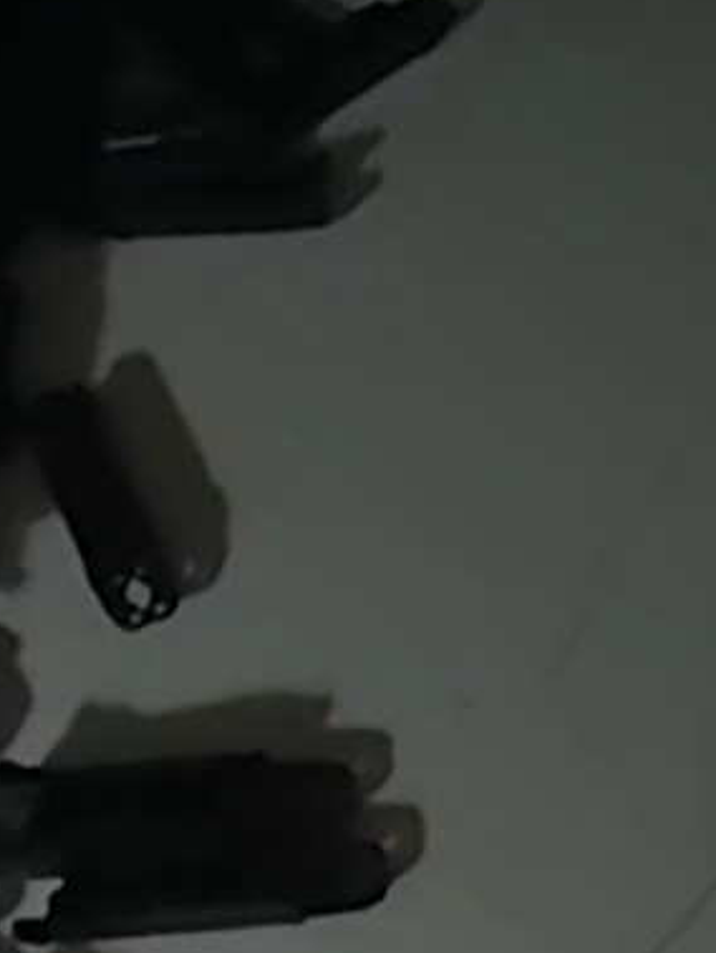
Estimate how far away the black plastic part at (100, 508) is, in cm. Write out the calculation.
Endpoints: (47, 391), (154, 624)
Real span ≈ 5.3 cm
Span in pixels = √((154 - 47)² + (624 - 391)²) = 256 px
Focal length ≈ 1820 px
Distance from the camera = focal length · real span / span in pixels = 1820 · 5.3 / 256 = 37.7 cm
